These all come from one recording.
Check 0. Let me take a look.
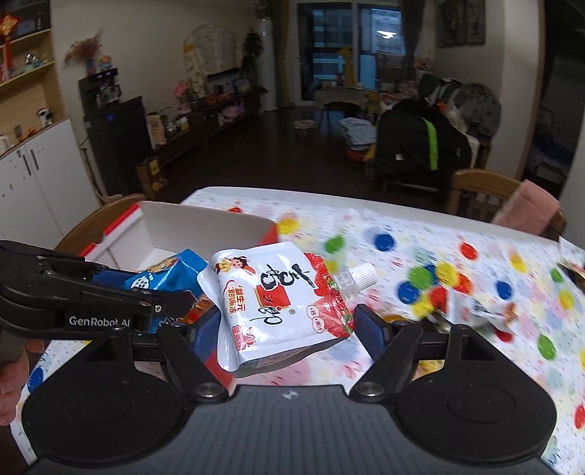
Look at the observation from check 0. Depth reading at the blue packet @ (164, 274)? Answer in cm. 18.2
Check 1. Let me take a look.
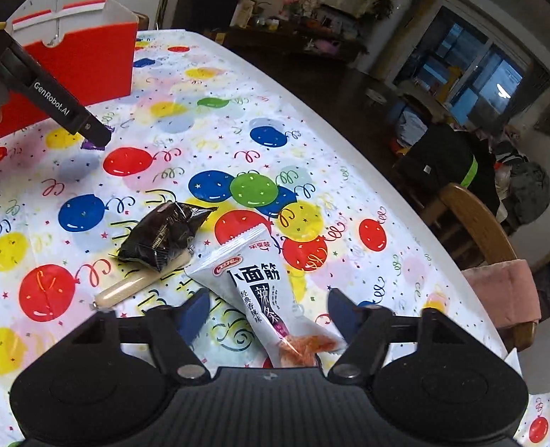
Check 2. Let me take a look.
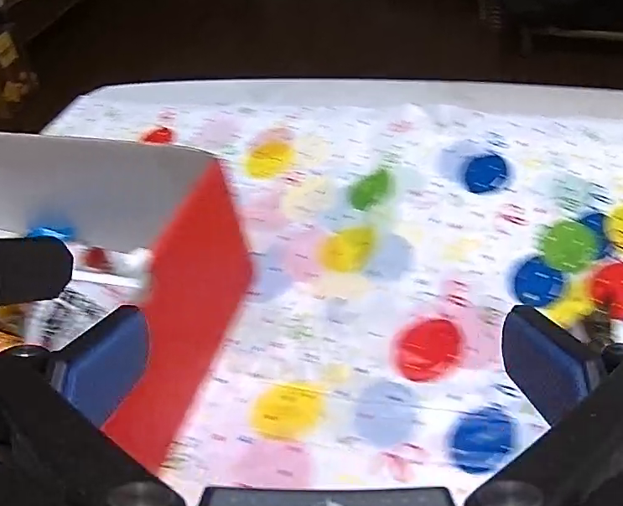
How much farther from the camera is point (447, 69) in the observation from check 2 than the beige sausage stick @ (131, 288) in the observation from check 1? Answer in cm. 180.9
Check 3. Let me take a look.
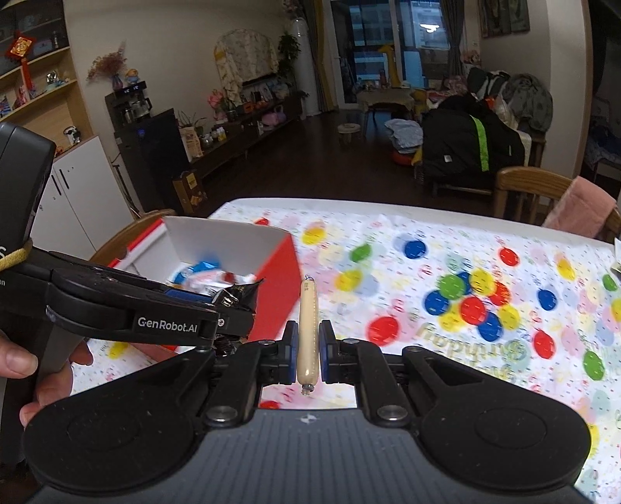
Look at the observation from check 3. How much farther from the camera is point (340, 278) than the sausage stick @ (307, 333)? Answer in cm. 32.5
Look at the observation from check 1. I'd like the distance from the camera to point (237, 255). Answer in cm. 18.2
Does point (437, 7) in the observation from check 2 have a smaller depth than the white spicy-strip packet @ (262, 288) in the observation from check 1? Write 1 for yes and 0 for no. 0
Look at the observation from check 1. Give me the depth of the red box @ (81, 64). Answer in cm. 20.2
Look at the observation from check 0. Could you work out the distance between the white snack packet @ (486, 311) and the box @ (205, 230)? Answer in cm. 44.0
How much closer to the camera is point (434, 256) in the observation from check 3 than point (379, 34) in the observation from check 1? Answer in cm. 281.5
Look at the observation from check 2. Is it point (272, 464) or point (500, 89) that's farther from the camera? point (500, 89)
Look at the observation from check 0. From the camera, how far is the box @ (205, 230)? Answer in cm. 42.2
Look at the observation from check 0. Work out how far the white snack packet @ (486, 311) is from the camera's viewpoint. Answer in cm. 29.9
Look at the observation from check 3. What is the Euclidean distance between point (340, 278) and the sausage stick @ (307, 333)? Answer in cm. 32.9
